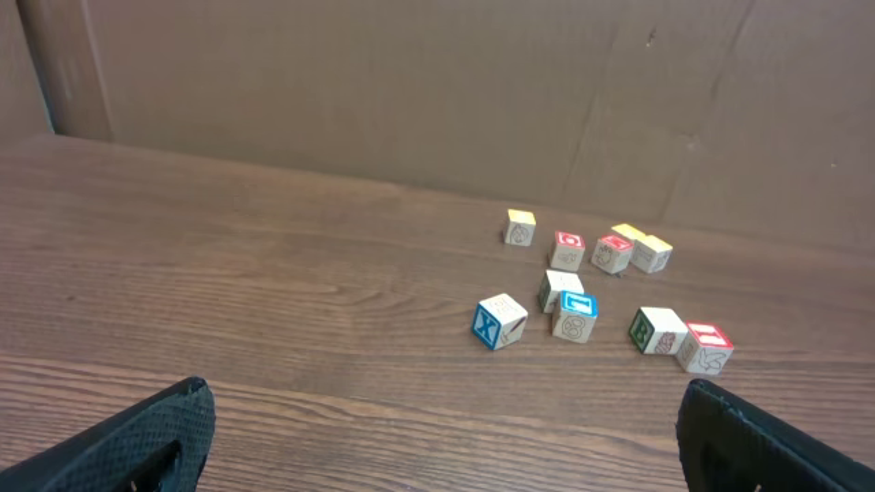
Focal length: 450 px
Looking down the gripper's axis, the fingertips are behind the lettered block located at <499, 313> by 8.8 in.
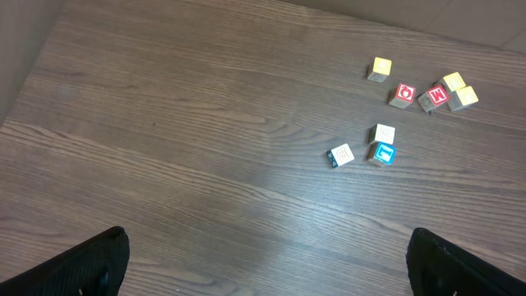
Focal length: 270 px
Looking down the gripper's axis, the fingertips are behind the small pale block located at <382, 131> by 13.6 in.
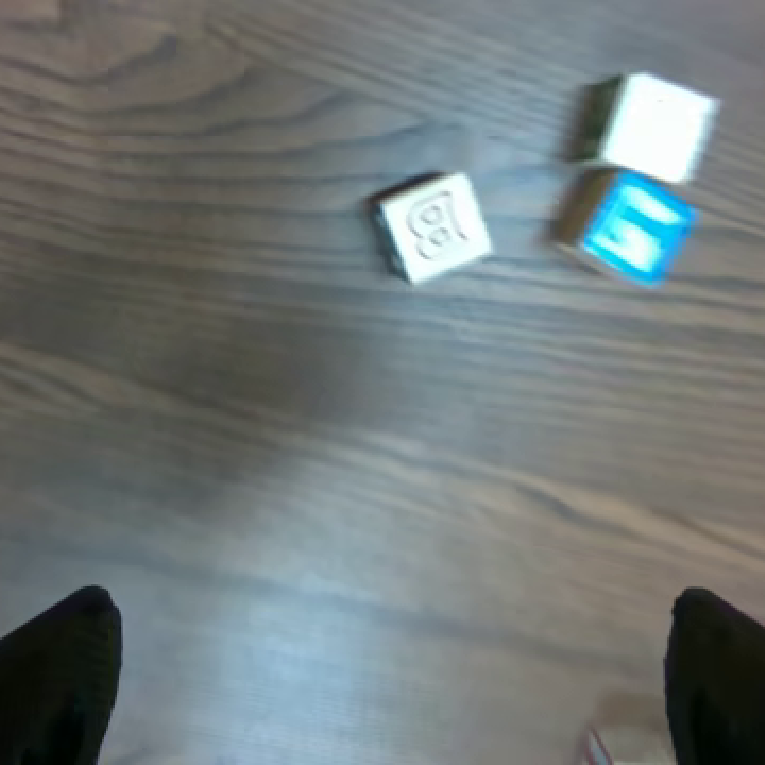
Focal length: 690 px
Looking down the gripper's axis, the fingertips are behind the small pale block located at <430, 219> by 6.3 in.
